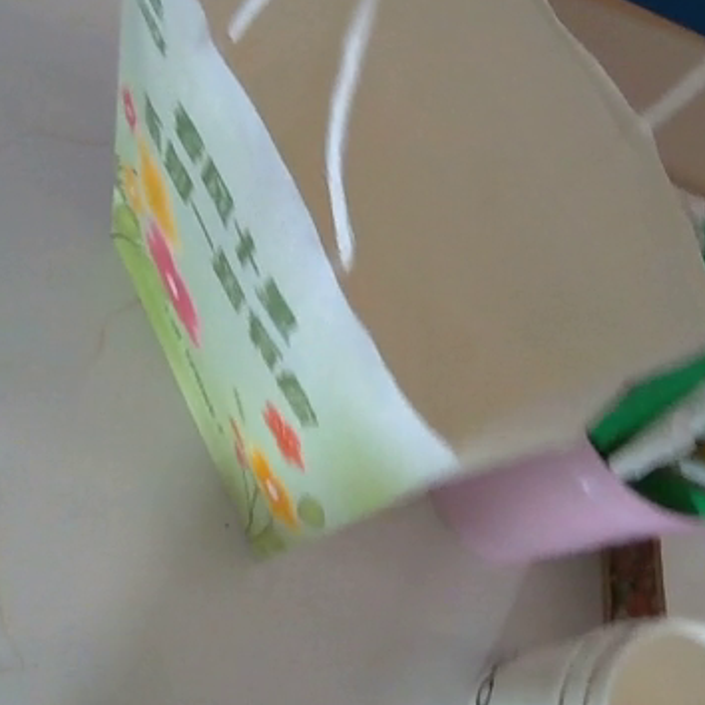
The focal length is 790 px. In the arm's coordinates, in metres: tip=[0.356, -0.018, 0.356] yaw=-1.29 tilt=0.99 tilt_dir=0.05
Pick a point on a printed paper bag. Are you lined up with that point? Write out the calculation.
Printed paper bag: pixel (405, 237)
Spot straight below the gripper: (124, 647)
Error right in the picture ≈ 0.043 m
Error up in the picture ≈ 0.091 m
Picture right, in the arm's axes = (cos(yaw), sin(yaw)) = (cos(-1.29), sin(-1.29)) = (0.277, -0.961)
Picture up, in the arm's axes = (-sin(yaw), cos(yaw)) = (0.961, 0.277)
Move = error right × picture right + error up × picture up = 0.043 × (0.277, -0.961) + 0.091 × (0.961, 0.277) = (0.099, -0.016) m
Target = tip + move = (0.356, -0.018) + (0.099, -0.016) = (0.455, -0.034) m
Distance to move = √(0.099² + (-0.016)²) = 0.100 m
Lined up (within 0.02 m)? 0.100 ≥ 0.02, so no
